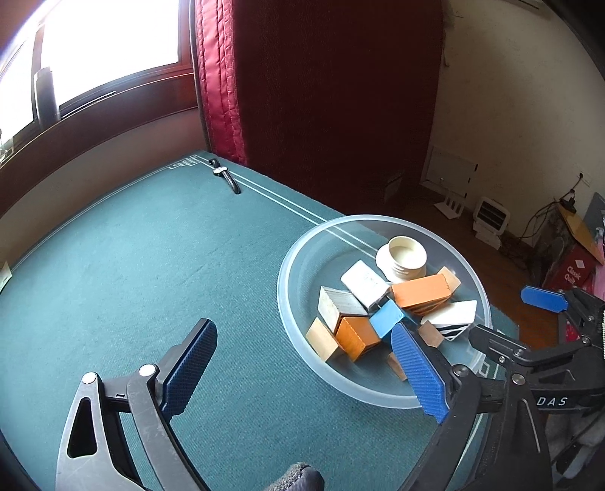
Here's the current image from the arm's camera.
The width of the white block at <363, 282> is 0.030 m.
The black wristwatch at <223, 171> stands 0.018 m high.
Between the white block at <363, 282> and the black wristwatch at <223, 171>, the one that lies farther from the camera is the black wristwatch.
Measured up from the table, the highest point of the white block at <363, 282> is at 0.031 m.
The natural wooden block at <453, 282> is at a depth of 0.221 m.
